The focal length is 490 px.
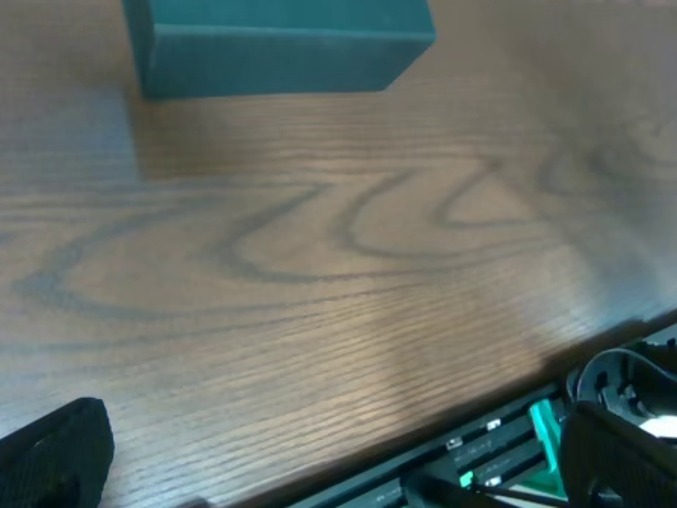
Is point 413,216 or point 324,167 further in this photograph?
point 413,216

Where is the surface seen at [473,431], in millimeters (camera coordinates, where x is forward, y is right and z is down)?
(384, 105, 139)

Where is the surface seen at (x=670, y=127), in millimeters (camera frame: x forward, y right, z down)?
(614, 415, -158)

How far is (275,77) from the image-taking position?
35.4cm

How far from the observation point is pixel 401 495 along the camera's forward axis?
34.5cm

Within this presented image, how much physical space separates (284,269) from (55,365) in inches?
6.21

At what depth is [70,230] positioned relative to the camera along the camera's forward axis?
0.997 feet

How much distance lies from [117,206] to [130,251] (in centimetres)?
3.1

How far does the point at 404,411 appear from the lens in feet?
1.247

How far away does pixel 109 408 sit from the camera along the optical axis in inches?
11.62

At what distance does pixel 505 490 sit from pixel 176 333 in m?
0.274

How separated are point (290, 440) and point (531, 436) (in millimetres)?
206

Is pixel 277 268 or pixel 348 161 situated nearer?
pixel 277 268

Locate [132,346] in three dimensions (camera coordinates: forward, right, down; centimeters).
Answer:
(30.7, -13.0, 5.9)

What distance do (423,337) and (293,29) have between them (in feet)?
0.816

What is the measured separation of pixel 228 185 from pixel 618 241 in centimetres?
41.9

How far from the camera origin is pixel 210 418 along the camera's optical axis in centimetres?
31.9

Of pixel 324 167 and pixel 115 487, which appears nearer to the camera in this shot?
pixel 115 487

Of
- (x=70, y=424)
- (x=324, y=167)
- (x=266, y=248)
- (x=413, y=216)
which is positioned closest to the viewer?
(x=70, y=424)

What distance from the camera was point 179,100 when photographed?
0.350 meters

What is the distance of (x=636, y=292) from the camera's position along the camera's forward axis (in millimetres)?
525

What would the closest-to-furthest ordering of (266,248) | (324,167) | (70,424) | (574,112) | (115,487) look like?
(70,424) < (115,487) < (266,248) < (324,167) < (574,112)

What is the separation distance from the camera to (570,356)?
465 millimetres
